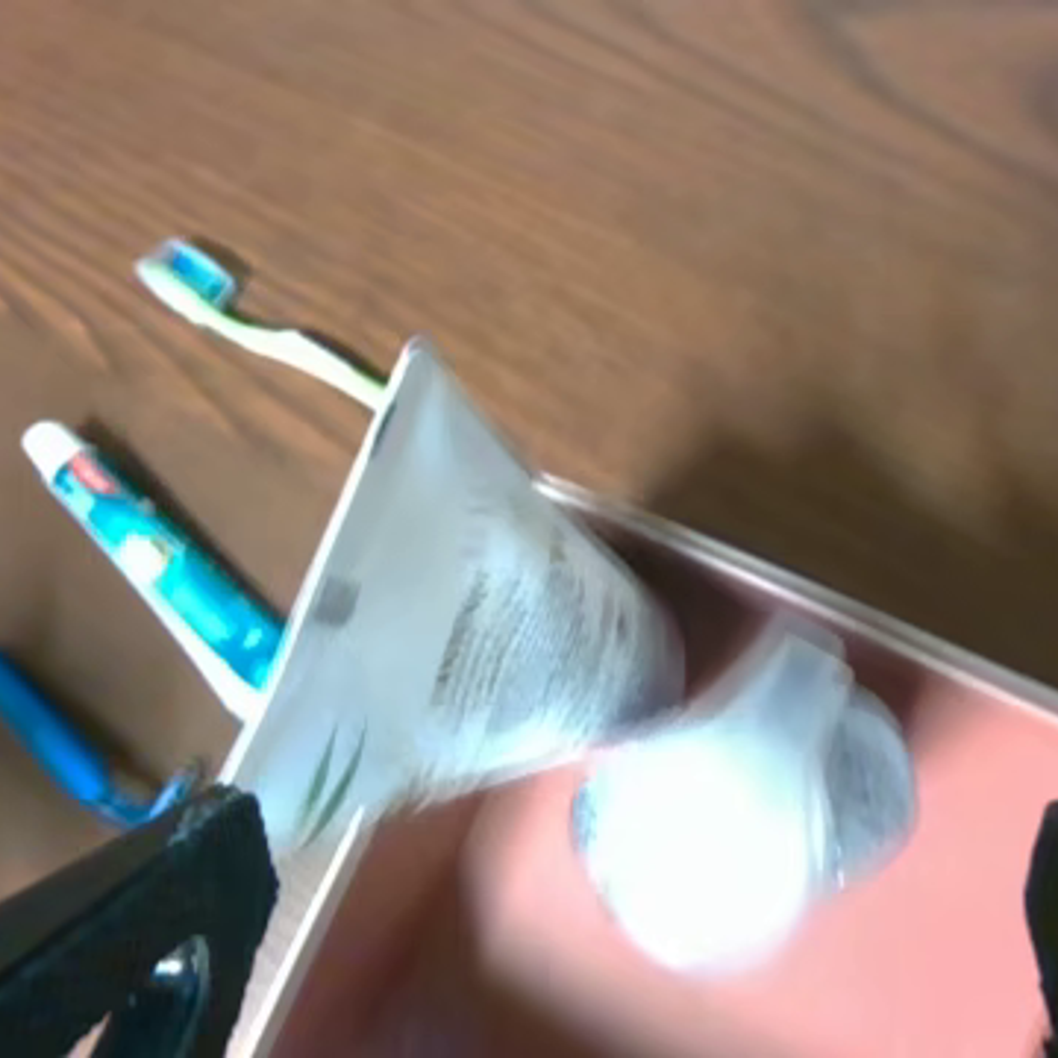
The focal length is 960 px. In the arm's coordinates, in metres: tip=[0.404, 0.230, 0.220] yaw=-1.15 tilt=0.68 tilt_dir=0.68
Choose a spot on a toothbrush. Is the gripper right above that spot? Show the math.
Toothbrush: at (183, 277)
Where the gripper would land: (736, 808)
Gap right in the picture ≈ -0.229 m
Gap up in the picture ≈ 0.192 m
Picture right, in the arm's axes = (cos(yaw), sin(yaw)) = (cos(-1.15), sin(-1.15)) = (0.408, -0.913)
Picture up, in the arm's axes = (-sin(yaw), cos(yaw)) = (0.913, 0.408)
Move = gap right · picture right + gap up · picture up = -0.229 · (0.408, -0.913) + 0.192 · (0.913, 0.408) = (0.082, 0.287) m
Goal = tip + move = (0.404, 0.230) + (0.082, 0.287) = (0.486, 0.517) m
Length of the move = √(0.082² + 0.287²) = 0.298 m
Lined up (within 0.02 m)? 0.298 ≥ 0.02, so no
